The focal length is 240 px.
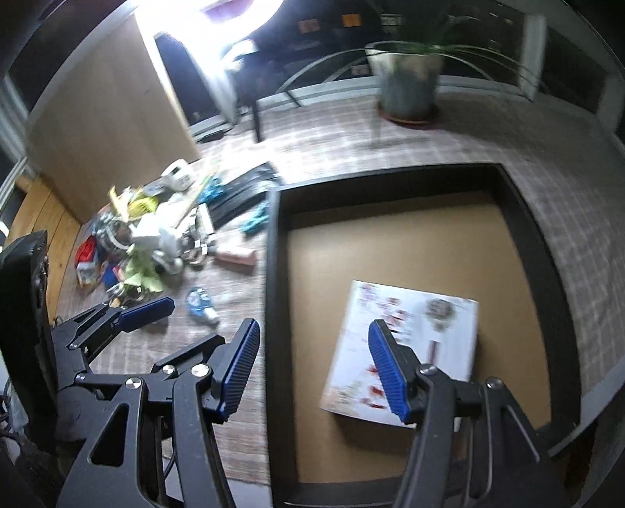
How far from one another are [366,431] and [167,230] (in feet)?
1.076

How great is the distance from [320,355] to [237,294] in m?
0.124

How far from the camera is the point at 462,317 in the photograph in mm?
175

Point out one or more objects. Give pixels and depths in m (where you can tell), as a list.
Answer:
- potted plant (409, 82): 0.293 m
- pink box (236, 256): 0.293 m
- wooden panel (105, 129)
- white printed box (430, 325): 0.178 m
- brown floor (482, 251): 0.233 m

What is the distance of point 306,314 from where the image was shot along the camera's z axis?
0.815 feet

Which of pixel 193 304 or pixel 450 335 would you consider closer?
pixel 450 335

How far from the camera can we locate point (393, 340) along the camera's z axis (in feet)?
0.310

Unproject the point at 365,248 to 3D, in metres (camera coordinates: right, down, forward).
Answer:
(0.061, -0.006, 0.270)

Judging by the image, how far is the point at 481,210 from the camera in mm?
258

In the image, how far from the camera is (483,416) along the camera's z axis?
5.0cm

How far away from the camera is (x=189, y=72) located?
0.397 m

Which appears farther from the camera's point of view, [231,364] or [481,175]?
[481,175]

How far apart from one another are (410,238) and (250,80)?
20.39 inches

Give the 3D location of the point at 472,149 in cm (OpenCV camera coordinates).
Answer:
(27.2, -18.1, 31.7)

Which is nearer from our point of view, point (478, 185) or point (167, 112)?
point (478, 185)

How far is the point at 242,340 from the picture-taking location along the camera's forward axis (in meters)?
0.096

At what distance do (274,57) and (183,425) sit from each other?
0.632 metres

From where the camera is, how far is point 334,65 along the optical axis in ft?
1.461
